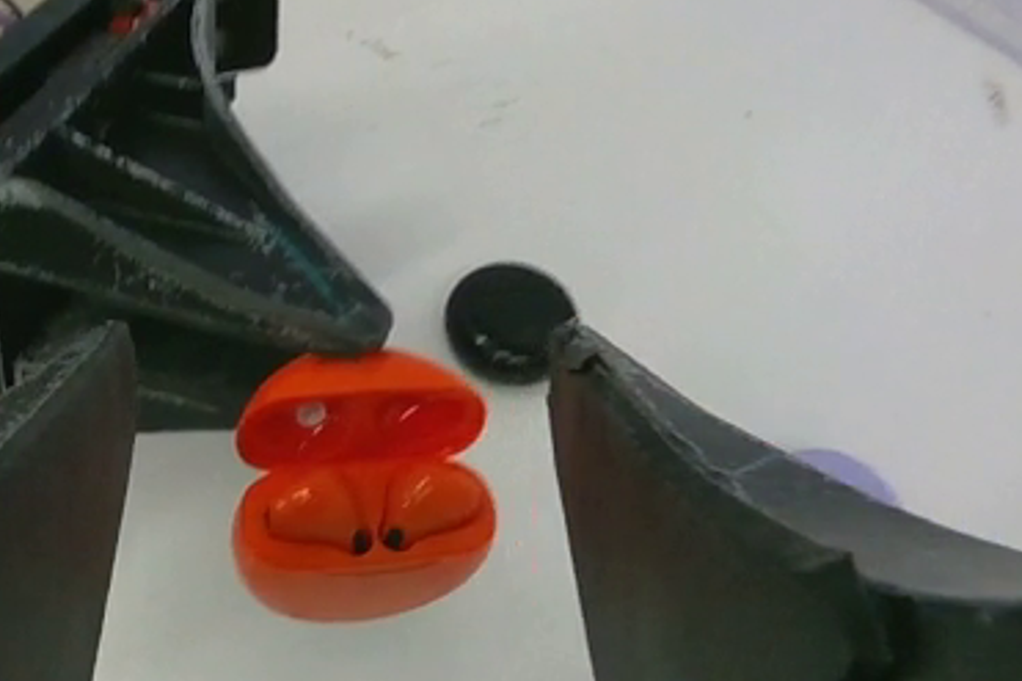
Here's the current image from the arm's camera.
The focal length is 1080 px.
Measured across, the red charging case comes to 5 centimeters.
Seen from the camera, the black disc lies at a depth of 38 centimeters.
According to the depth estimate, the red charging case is 20 centimeters from the camera.
